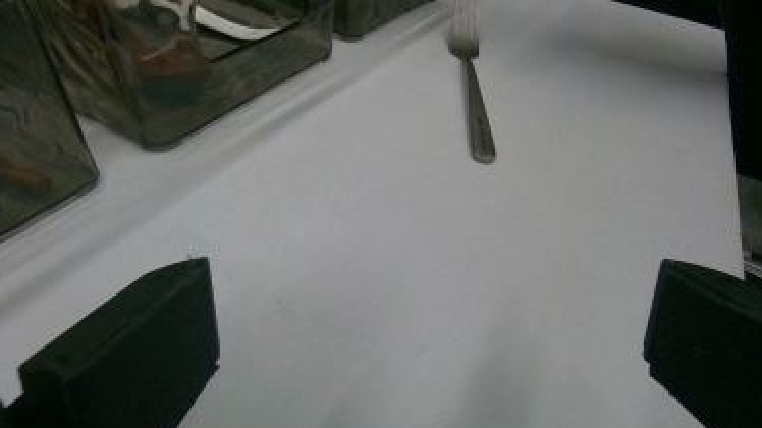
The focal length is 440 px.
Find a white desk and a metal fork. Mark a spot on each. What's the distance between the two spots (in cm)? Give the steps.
White desk: at (388, 306), depth ≈ 16.5 cm
Metal fork: at (473, 92), depth ≈ 28.3 cm
Difference in the image plane ≈ 13.2 cm
Depth difference = 28.3 - 16.5 = 11.8 cm
Distance = √(difference in the image plane² + depth difference²) = √(13.2² + 11.8²) = 17.7 cm
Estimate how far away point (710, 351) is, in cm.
7.3
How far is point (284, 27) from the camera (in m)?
0.247
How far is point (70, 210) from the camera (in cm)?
17.7
